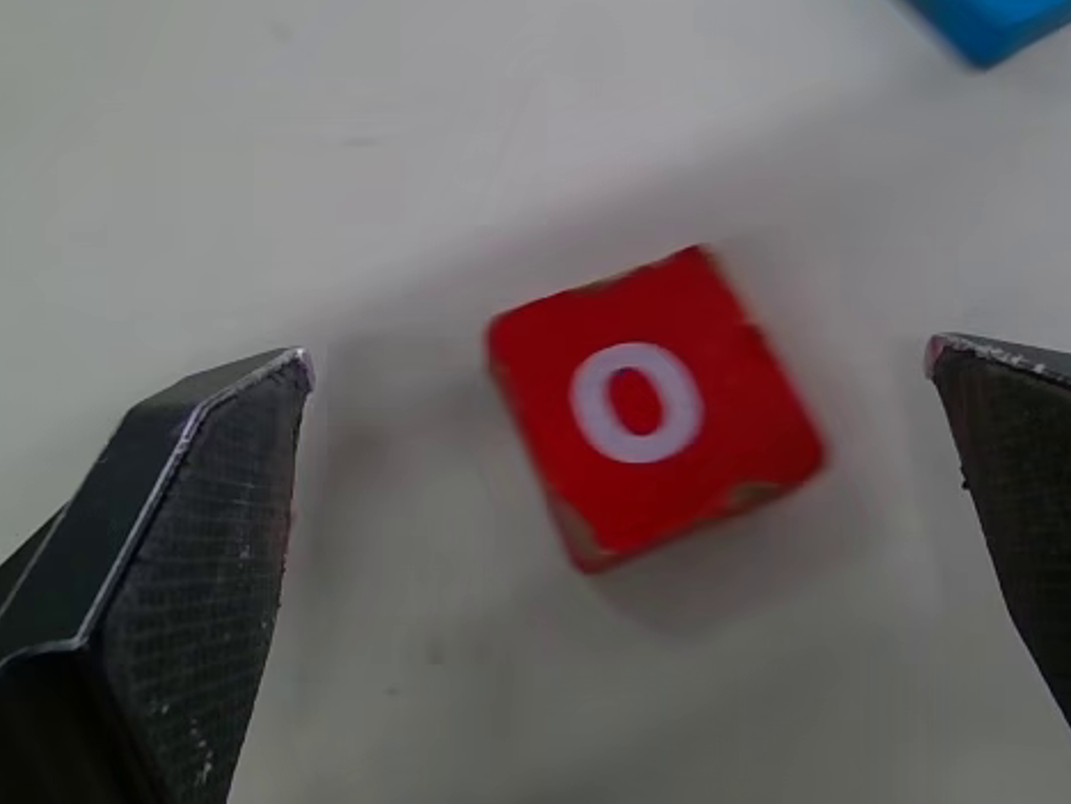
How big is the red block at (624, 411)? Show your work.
True size: about 3.0 cm
Endpoints: (529, 452), (771, 349)
Apparent size = sqrt((771 - 529)^2 + (452 - 349)^2) = 263 px
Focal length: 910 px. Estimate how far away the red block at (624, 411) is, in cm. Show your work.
Distance = focal length * true size / apparent size = 910 * 3.0 / 263 = 10.4 cm
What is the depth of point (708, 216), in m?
0.125
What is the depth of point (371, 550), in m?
0.103
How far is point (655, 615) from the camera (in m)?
0.100
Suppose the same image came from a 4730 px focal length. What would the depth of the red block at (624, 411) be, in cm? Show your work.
Distance = focal length * true size / apparent size = 4730 * 3.0 / 263 = 54.0 cm
